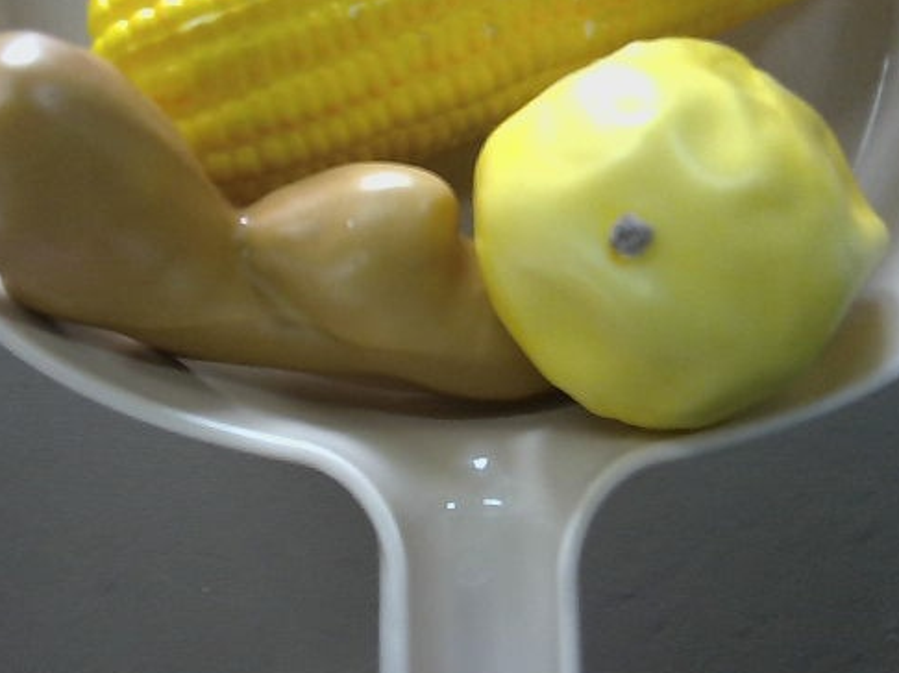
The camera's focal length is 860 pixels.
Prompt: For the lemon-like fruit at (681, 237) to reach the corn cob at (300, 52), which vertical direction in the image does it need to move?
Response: Up

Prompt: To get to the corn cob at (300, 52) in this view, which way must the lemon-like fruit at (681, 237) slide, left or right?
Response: Left

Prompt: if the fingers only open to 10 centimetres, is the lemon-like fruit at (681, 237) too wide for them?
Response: No

